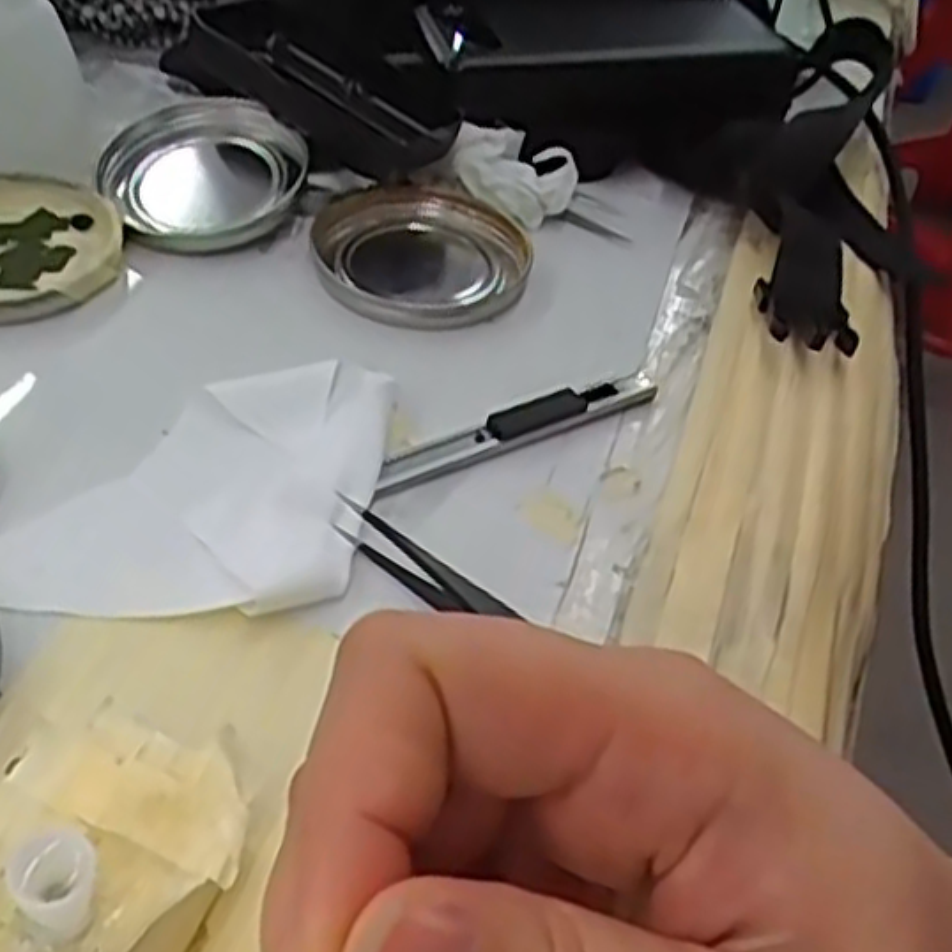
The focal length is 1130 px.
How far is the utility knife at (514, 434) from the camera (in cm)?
35.0
